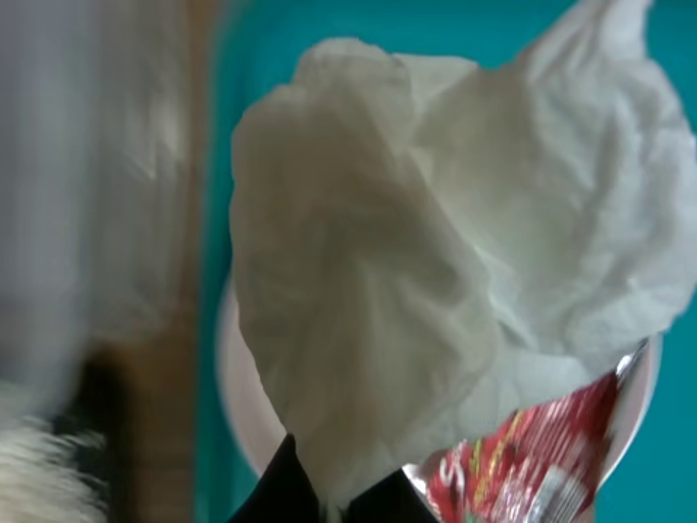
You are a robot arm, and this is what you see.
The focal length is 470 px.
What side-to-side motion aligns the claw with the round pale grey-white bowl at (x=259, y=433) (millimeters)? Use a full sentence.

The left/right displacement of the round pale grey-white bowl at (x=259, y=433) relative to the tool tip is 33 mm left.

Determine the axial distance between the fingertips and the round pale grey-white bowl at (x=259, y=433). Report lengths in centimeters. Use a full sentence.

The fingertips would draw level with the round pale grey-white bowl at (x=259, y=433) after a forward move of 7.9 cm.

